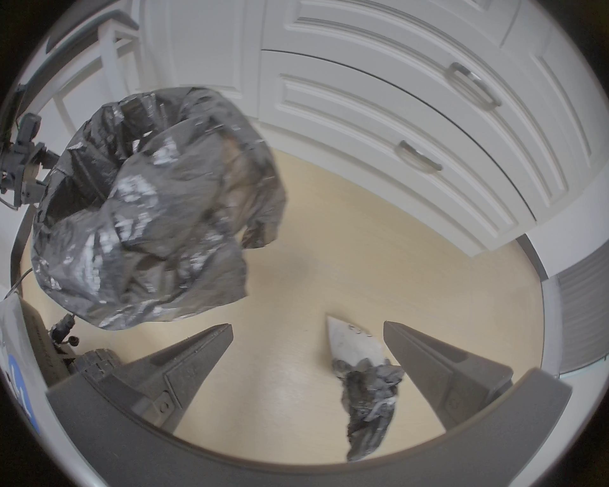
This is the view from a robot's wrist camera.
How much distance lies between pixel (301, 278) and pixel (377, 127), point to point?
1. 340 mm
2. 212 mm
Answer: 1
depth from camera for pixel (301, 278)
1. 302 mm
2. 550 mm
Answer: 1
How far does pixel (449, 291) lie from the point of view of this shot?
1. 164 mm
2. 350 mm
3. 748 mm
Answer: 2
